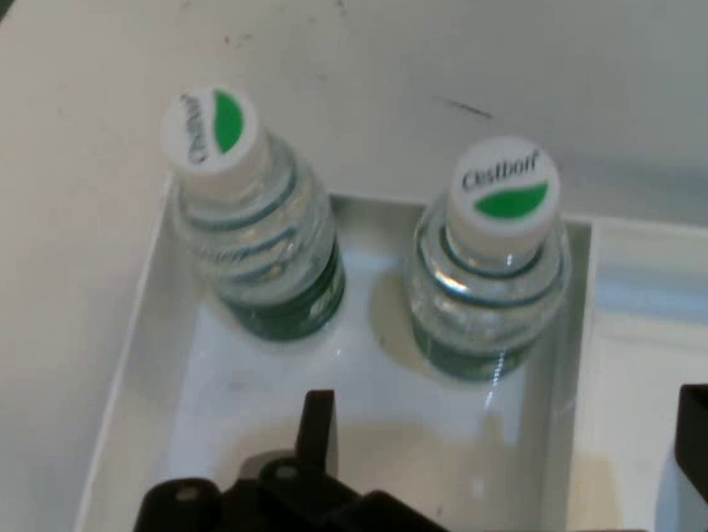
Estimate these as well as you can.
**How far is the surface at column 684, row 84 from where the picture was taken?
a. 44 centimetres
b. 28 centimetres**
a

**Estimate the camera's range to the surface at column 33, row 392.
a. 21 centimetres
b. 41 centimetres
c. 80 centimetres**
b

**Guess how far the box at column 122, row 392 is from the lens.
a. 62 centimetres
b. 34 centimetres**
b

**Estimate the real-world distance between the box at column 122, row 392 and the surface at column 684, row 84.
a. 34 centimetres
b. 9 centimetres
c. 4 centimetres
d. 17 centimetres**
a

